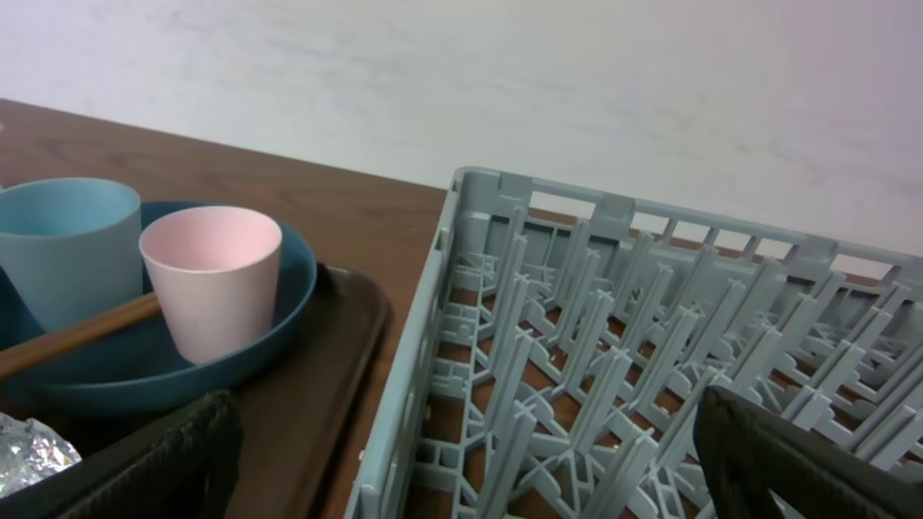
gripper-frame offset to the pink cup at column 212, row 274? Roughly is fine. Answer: 129 mm left; 38 mm down; 145 mm forward.
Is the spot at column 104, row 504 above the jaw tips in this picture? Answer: No.
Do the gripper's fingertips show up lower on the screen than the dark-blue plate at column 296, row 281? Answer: Yes.
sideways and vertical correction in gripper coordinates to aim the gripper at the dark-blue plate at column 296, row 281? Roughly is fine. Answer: 116 mm left; 83 mm down.
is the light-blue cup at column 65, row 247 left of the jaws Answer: Yes.
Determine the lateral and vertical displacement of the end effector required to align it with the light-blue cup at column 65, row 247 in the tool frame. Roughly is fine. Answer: 212 mm left; 27 mm down.
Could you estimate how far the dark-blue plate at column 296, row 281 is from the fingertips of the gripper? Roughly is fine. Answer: 265 mm.
